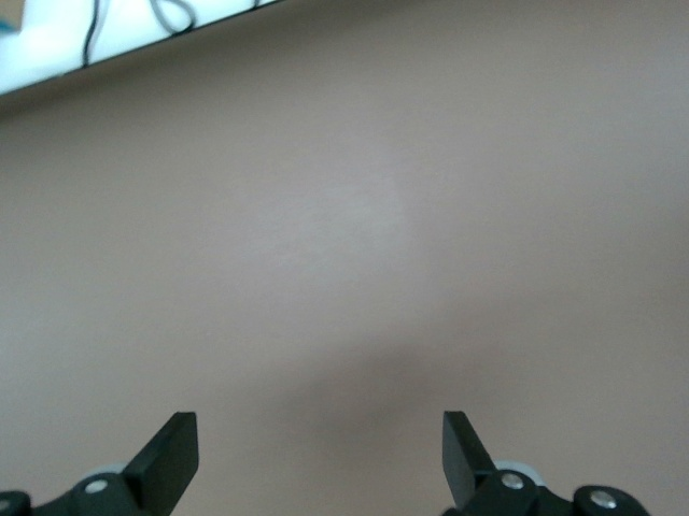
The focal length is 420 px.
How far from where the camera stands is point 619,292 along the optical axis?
1.561 feet

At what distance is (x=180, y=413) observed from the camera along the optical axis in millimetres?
145

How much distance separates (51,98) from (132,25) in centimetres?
12.9

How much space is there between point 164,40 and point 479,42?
1.214ft

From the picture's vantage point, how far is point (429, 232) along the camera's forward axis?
1.569 feet

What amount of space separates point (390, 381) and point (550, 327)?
0.194 meters

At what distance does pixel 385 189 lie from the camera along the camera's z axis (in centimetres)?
48.0

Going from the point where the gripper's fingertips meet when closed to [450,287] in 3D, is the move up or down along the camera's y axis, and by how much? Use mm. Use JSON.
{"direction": "up", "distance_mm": 34}

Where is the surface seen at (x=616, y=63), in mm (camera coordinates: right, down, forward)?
(312, -232, 481)

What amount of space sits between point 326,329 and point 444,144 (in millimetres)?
252

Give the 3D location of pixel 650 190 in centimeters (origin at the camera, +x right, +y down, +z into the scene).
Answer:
(35.0, -8.3, 47.8)

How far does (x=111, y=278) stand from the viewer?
18.86 inches

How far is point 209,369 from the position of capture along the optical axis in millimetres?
476

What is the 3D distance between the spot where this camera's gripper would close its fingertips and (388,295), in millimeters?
319

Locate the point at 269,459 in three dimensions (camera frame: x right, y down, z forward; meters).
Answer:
(-0.089, 0.225, 0.473)

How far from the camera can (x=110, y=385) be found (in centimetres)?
47.6

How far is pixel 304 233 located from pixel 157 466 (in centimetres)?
37.1

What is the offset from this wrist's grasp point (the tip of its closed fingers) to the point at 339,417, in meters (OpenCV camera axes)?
(0.001, 0.115, 0.310)

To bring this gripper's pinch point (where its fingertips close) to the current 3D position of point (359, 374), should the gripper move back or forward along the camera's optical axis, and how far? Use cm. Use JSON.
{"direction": "forward", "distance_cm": 31.1}

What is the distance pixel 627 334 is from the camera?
47.5cm

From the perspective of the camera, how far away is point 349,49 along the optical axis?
1.588ft

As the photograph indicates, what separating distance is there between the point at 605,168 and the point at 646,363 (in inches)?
9.05
